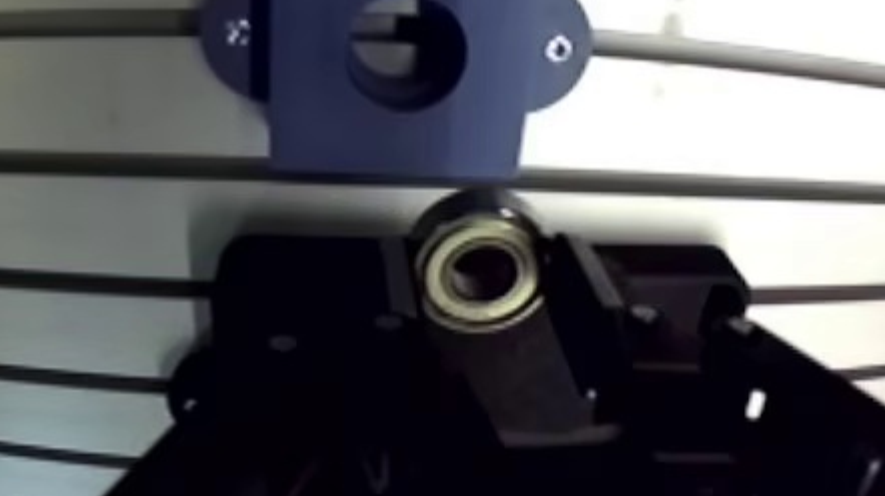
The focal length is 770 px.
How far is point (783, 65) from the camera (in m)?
0.24
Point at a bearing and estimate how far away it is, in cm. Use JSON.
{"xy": [479, 267], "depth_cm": 17.9}
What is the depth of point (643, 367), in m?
0.12
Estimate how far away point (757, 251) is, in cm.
27.4
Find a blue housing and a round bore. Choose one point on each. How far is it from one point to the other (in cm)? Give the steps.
Blue housing: at (305, 57), depth ≈ 21.2 cm
Round bore: at (407, 49), depth ≈ 23.7 cm
Difference across the image ≈ 3.1 cm
Depth difference = 23.7 - 21.2 = 2.5 cm
Straight-line distance = sqrt(difference across the image^2 + depth difference^2) = sqrt(3.1^2 + 2.5^2) = 4.0 cm
